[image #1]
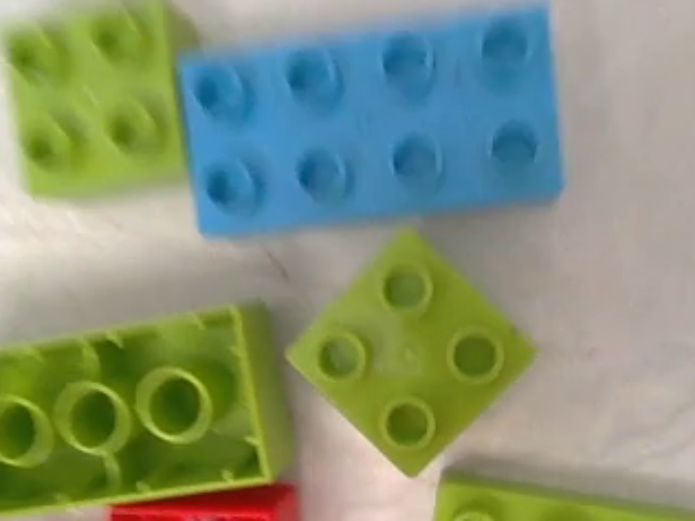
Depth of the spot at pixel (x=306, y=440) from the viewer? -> around 6.7 inches
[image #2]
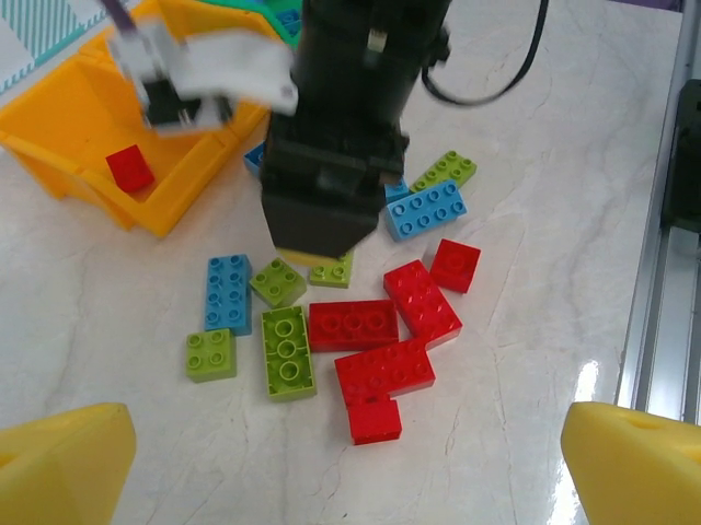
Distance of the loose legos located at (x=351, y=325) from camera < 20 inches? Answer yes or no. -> yes
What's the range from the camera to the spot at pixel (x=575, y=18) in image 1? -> around 6.4 inches
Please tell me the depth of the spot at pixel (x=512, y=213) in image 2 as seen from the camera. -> around 14.9 inches
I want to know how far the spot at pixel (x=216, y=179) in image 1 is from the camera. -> around 6.1 inches
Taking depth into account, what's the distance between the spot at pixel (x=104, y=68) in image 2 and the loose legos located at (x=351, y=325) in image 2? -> around 13.2 inches
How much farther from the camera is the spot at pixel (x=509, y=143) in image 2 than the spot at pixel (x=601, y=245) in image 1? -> 10.3 inches
